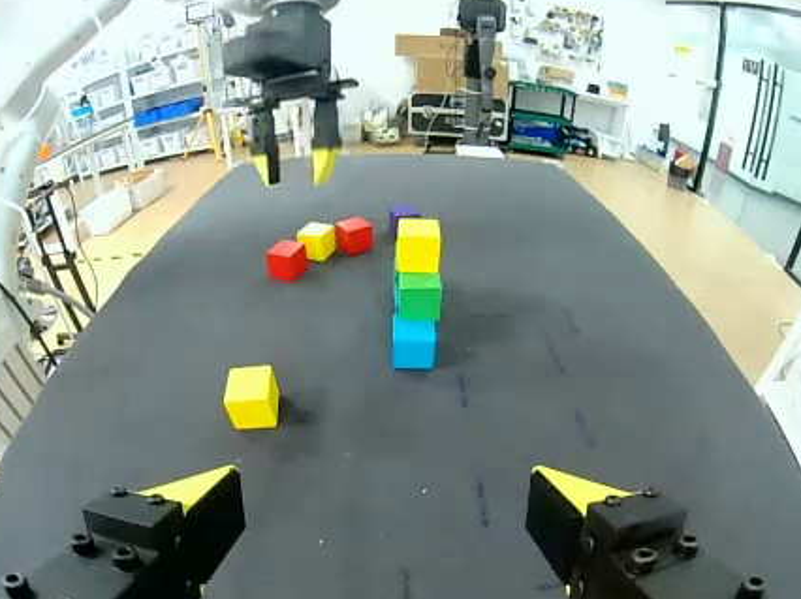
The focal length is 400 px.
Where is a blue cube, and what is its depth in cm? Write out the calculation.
Location: (414, 338)
Endpoints: (415, 322), (415, 368)
Span in pixels = 368 − 322 = 46 px
Real span ≈ 3.5 cm
Depth = focal length × real span ÷ span in pixels = 400 × 3.5 ÷ 46 = 30.4 cm
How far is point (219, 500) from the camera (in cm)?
8.7
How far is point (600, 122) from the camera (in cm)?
383.3
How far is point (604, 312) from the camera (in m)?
0.355
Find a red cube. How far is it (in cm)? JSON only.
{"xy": [288, 254], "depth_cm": 37.3}
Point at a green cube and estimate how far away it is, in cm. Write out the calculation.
Location: (418, 290)
Endpoints: (418, 273), (418, 320)
Span in pixels = 320 − 273 = 47 px
Real span ≈ 3.4 cm
Depth = focal length × real span ÷ span in pixels = 400 × 3.4 ÷ 47 = 28.9 cm
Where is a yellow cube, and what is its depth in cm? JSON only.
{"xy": [251, 389], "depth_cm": 24.0}
